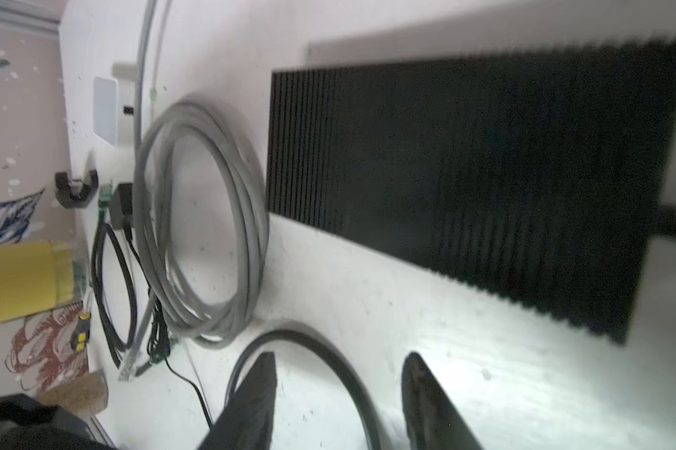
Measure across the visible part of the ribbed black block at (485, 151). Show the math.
Actual size ≈ 13.6 cm
Opposite edges: (271, 102), (659, 191)
Size in the image = √((659 − 271)² + (191 − 102)²) = 398 px
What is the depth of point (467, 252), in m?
0.096
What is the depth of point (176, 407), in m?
0.324
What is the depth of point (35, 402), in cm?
15.1
